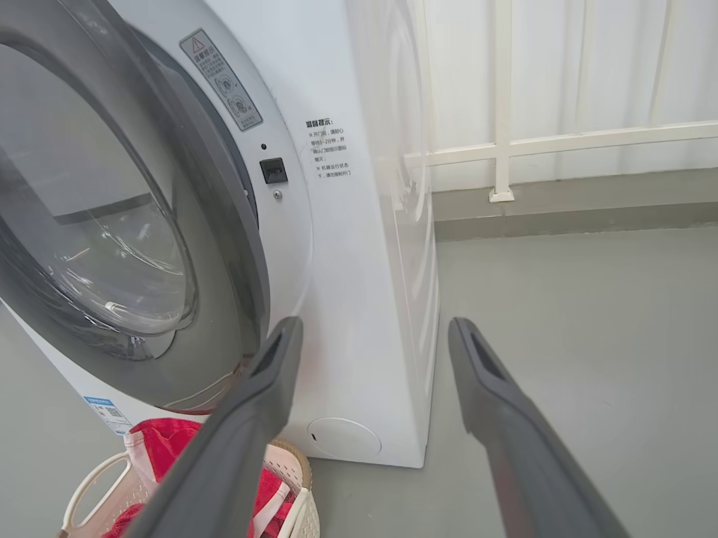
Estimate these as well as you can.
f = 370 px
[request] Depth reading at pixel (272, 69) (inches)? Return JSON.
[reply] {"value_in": 11.5}
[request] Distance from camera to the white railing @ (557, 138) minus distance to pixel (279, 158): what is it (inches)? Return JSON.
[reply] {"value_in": 30.5}
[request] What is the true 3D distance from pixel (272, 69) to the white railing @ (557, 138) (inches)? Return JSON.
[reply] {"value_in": 42.8}
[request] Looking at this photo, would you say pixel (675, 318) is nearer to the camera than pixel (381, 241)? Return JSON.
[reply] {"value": false}
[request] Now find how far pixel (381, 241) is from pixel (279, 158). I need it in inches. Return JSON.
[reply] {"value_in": 4.7}
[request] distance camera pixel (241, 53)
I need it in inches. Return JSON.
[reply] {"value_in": 11.9}
